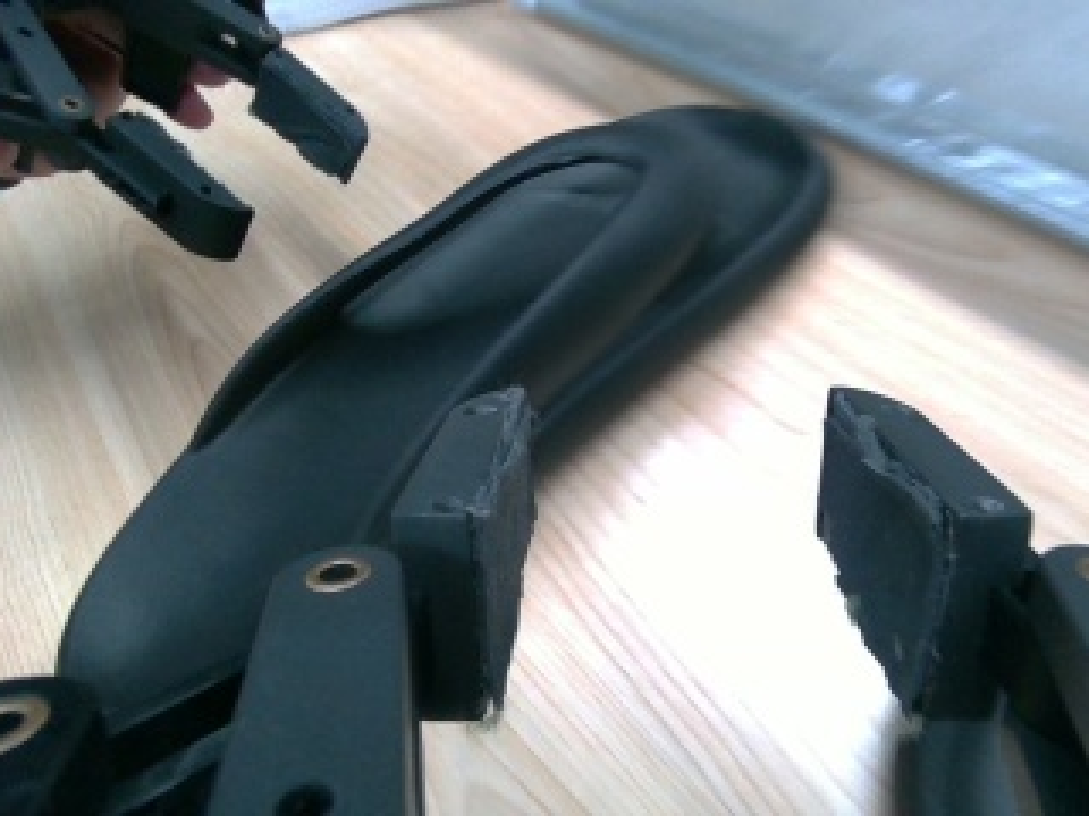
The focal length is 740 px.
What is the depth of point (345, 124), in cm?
23.8
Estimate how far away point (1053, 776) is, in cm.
6.2
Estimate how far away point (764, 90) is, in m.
0.31
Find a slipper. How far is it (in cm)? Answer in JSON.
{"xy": [617, 236], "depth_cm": 19.5}
